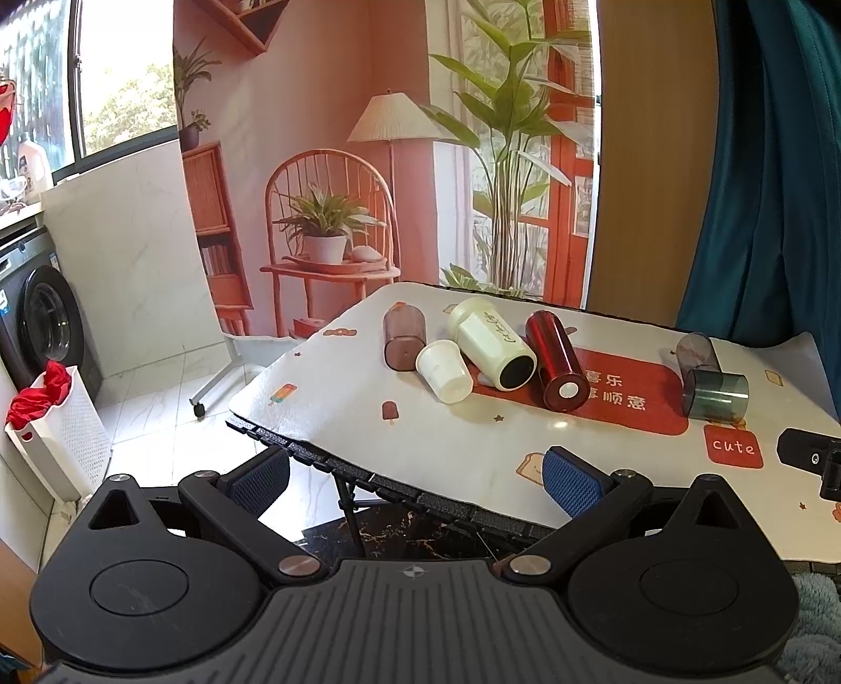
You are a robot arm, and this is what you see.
Find the depth of the red metallic cup at [556, 360]. Answer in inches. Digits only. 19.7
what depth is the table at [326, 415] at
Answer in inches. Digits only. 19.9
Estimate the small white cup at [444, 371]'s real width, not how big it looks in the image. Answer in inches. Digits only. 2.3
Does the brown translucent cup at [403, 338] measure less than 1 inch from side to side? No
Depth of the dark green cup at [716, 395] from the viewer, in inches? Digits only. 16.3
2 inches: is the cream tumbler at [492, 343] wider than that? Yes
What distance is the small white cup at [444, 371] from the camera at, in inches? Digits only. 19.7
How long is the small white cup at [444, 371] physically, in inches? Digits only. 3.4
